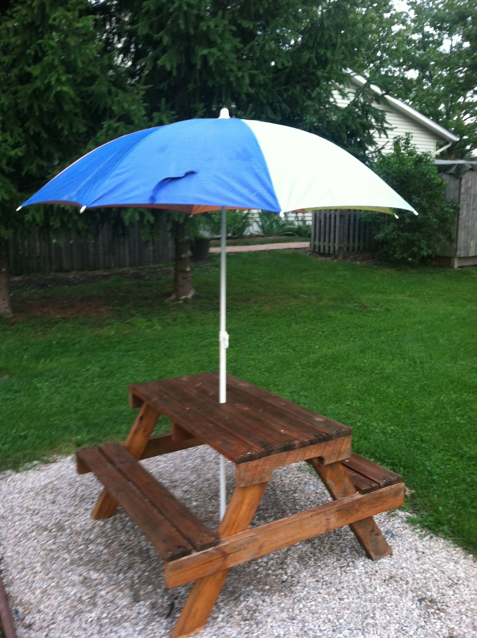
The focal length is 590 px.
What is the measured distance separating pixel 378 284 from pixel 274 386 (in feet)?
20.0

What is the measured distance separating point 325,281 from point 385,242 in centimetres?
324

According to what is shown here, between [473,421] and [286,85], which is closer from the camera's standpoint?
[473,421]

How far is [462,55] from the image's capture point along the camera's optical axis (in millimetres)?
27578

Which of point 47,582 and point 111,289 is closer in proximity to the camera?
point 47,582

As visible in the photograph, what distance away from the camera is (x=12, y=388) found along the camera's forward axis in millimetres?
5887

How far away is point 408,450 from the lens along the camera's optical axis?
4.34 m

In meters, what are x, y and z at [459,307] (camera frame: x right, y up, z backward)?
(3.43, 0.18, -9.24)

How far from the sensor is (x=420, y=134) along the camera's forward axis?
22234 millimetres

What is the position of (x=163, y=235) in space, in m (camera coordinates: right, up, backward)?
(-1.76, 1.95, -13.95)

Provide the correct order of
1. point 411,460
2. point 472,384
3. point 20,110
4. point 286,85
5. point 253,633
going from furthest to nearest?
point 286,85
point 20,110
point 472,384
point 411,460
point 253,633

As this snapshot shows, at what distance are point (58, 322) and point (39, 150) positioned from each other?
2.38 m

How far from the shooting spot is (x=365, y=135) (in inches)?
358

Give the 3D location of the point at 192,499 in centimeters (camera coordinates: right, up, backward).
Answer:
(-30, -119, -393)

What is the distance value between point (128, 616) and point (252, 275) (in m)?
9.70

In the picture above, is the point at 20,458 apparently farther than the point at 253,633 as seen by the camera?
Yes

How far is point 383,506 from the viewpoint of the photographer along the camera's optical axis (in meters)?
3.15

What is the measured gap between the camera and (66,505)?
387cm

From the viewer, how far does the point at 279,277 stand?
12.0 meters

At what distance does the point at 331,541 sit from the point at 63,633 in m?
1.54

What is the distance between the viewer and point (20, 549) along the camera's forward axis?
3.35 meters

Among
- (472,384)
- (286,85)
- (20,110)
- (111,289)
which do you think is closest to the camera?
(472,384)

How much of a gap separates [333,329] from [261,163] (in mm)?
5619
